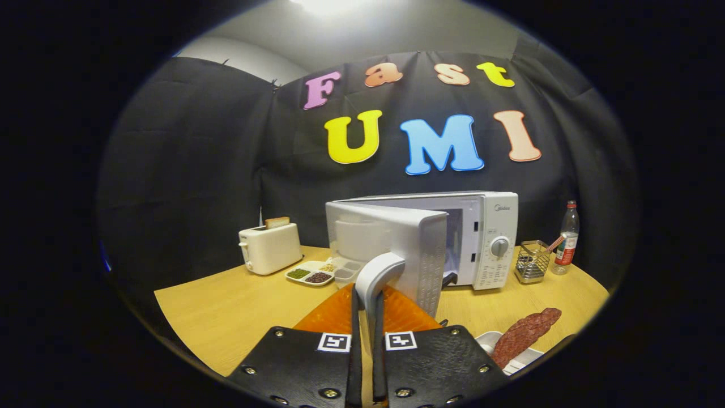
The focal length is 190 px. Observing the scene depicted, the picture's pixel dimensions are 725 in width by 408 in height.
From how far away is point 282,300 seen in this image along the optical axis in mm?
353

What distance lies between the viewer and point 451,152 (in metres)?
0.69

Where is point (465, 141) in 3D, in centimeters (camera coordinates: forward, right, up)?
(65.5, 41.0, 33.5)

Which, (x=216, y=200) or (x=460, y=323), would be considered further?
(x=216, y=200)

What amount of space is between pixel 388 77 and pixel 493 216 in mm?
978

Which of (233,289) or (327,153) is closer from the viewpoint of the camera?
(233,289)

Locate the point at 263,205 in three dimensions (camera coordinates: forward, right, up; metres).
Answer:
(0.958, -0.608, 0.036)

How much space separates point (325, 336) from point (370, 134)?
881mm

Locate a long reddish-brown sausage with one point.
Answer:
(525, 333)

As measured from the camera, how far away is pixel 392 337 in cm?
6.4

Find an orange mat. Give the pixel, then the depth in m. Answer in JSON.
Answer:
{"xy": [405, 314], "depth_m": 0.090}

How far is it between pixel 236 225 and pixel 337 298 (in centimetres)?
97.4

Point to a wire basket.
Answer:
[532,262]

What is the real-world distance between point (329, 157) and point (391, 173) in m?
0.32

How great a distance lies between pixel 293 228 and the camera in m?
0.61

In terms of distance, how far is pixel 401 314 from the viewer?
3.60 inches

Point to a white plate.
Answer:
[524, 360]

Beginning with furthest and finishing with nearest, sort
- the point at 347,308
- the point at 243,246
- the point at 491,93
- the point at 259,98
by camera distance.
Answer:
the point at 259,98 > the point at 491,93 > the point at 243,246 > the point at 347,308

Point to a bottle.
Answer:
(567, 238)

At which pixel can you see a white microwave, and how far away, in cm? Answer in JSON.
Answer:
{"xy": [490, 238], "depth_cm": 28.4}

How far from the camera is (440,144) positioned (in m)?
0.70

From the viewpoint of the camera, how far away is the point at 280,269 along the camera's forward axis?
0.55 m

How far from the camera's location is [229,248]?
0.76 meters
